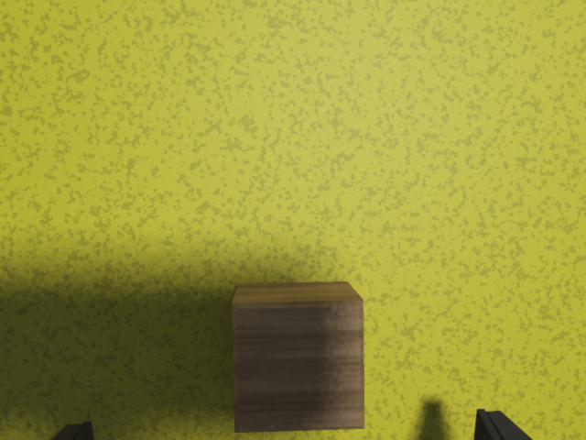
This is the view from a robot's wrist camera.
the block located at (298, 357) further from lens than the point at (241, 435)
nope

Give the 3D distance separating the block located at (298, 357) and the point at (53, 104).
2.5 in

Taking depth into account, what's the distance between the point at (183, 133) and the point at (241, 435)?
2.3 in

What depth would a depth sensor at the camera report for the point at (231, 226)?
4.2 in

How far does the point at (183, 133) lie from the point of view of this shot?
4.2 in

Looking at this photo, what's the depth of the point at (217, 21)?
4.1 in

